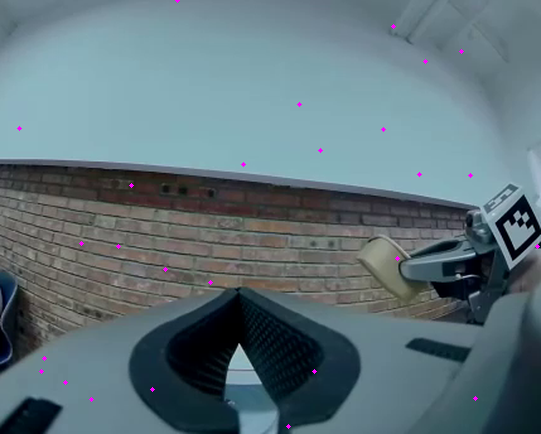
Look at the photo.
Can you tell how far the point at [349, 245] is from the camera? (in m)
It's about 0.864 m away.
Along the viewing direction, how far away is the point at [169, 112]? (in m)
Looks like 0.613 m.
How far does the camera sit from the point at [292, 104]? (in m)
Looks like 0.742 m.
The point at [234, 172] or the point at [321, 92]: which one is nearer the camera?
The point at [234, 172] is in front.
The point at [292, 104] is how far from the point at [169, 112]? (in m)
The distance is about 0.519 m.
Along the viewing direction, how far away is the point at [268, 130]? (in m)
0.699 m.
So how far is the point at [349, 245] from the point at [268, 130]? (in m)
Just about 0.613 m.
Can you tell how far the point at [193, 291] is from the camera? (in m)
About 0.690 m.
